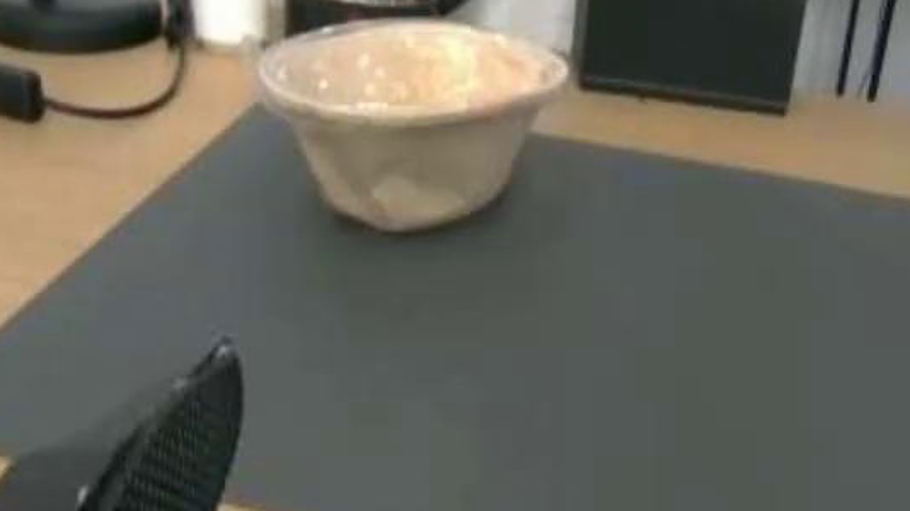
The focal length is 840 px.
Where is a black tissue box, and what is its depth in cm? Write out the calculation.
Pixel: (667, 28)
Edge pixels: (576, 9), (798, 44)
Size in the image = √((798 - 576)² + (44 - 9)²) = 225 px
True size ≈ 20.5 cm
Depth = focal length · true size / size in the image = 840 · 20.5 / 225 = 76.5 cm
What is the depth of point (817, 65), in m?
2.83
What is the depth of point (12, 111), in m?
0.56
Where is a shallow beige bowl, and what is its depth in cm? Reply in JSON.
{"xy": [411, 113], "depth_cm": 42.2}
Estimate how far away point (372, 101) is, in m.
0.54
